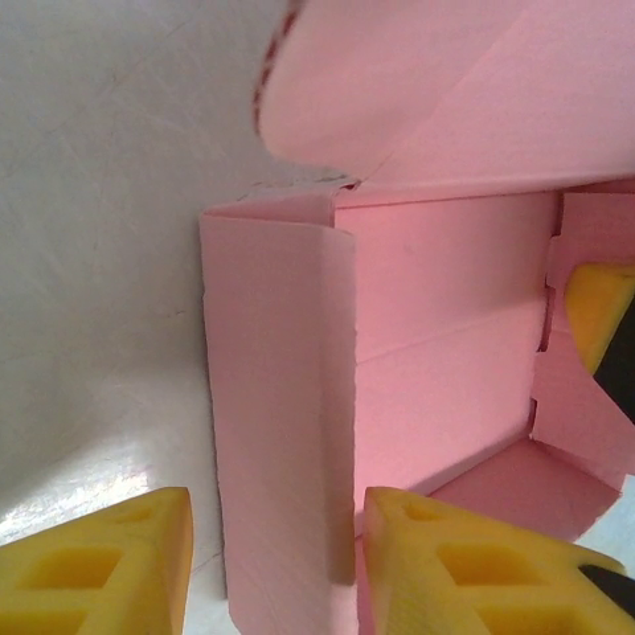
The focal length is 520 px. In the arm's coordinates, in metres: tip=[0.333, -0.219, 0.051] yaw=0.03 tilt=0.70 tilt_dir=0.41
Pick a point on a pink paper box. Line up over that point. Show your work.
Pink paper box: at (390, 347)
Spot straight below the gripper: (277, 515)
Offset right in the picture: about 0.062 m
Offset up in the picture: about 0.015 m
Picture right, in the arm's axes = (cos(yaw), sin(yaw)) = (cos(0.03), sin(0.03)) = (1.000, 0.030)
Picture up, in the arm's axes = (-sin(yaw), cos(yaw)) = (-0.030, 1.000)
Move = offset right * picture right + offset up * picture up = 0.062 * (1.000, 0.030) + 0.015 * (-0.030, 1.000) = (0.062, 0.017) m
Goal = tip + move = (0.333, -0.219) + (0.062, 0.017) = (0.395, -0.202) m
Distance to move = sqrt(0.062^2 + 0.017^2) = 0.064 m
Lined up before moving (within 0.02 m)? 0.064 >= 0.02, so no
